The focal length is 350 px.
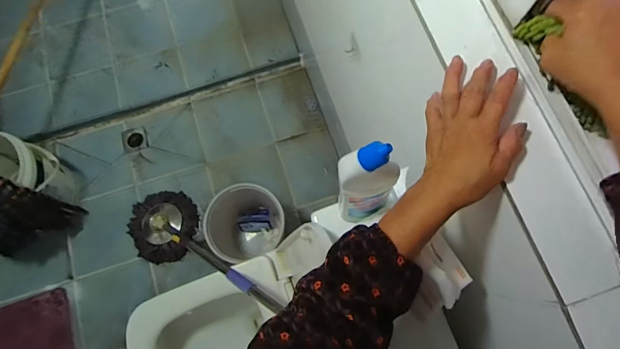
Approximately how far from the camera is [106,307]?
1.29 meters

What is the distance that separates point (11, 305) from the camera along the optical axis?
1248 millimetres

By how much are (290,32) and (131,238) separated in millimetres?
1137

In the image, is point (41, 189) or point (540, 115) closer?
point (540, 115)

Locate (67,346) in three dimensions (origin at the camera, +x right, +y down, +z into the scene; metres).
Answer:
(-0.874, 0.621, 1.275)

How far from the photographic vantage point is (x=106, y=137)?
1.47 m

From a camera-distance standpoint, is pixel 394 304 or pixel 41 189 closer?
pixel 394 304

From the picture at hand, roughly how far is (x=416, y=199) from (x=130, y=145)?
1.44m

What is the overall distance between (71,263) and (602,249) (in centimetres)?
157.9

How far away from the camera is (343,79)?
117.8 centimetres

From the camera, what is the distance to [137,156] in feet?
4.92

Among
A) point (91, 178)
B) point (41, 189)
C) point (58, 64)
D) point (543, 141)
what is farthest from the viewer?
point (58, 64)

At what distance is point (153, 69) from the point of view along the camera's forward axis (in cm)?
160.6

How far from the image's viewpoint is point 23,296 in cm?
125.0

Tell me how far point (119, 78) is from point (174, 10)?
42.8 cm

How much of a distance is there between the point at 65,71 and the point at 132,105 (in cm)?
37.3

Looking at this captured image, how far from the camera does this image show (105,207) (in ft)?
4.58

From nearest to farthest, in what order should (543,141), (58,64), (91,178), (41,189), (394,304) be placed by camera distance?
(394,304), (543,141), (41,189), (91,178), (58,64)

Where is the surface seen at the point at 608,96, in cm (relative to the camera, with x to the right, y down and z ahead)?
(26.5, -6.9, 31.5)

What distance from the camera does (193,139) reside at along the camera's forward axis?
1540 millimetres

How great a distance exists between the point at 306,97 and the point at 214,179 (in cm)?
53.1

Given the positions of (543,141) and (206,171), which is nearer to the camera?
(543,141)

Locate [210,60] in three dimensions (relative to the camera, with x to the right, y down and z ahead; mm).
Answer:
(-454, -524, 1622)
